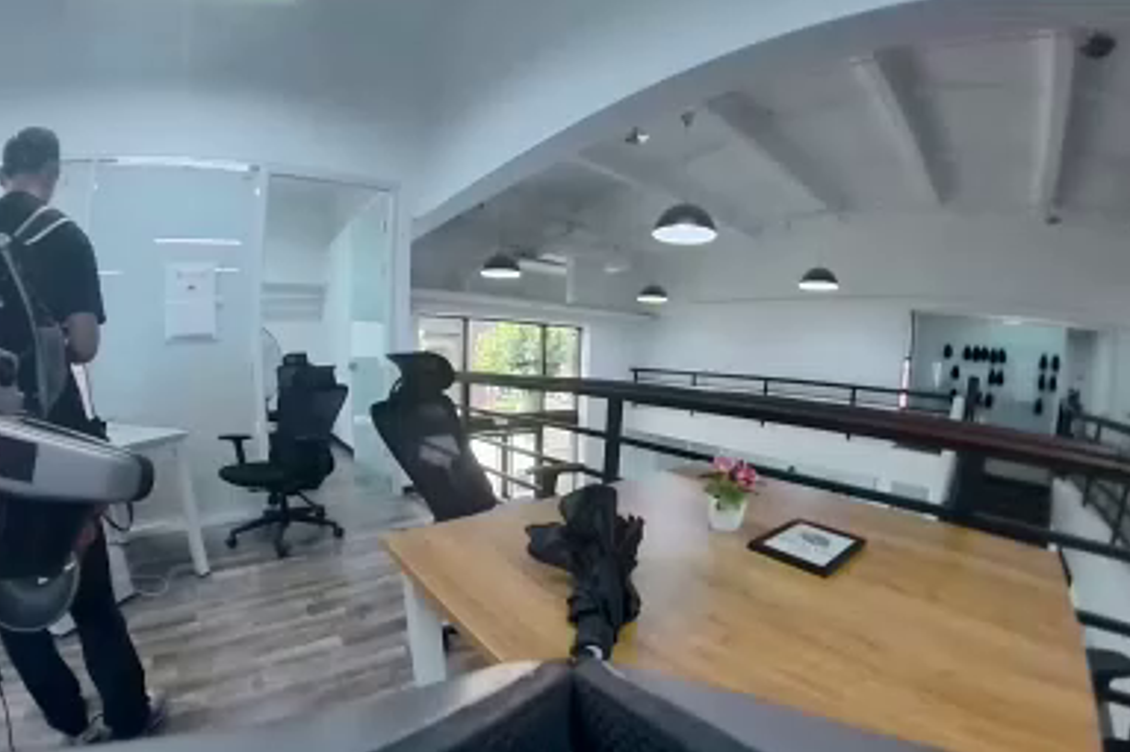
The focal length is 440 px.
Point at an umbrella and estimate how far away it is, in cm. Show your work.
Position in the image: (591, 552)
Opposite edges: (568, 497), (625, 626)
Size in pixels = sqrt((625 - 568)^2 + (626 - 497)^2) = 141 px
Real size ≈ 18.5 cm
Depth = focal length * real size / size in pixels = 440 * 18.5 / 141 = 57.7 cm
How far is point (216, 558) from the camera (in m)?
2.066
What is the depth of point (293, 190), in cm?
253.3
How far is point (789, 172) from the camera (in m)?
4.068
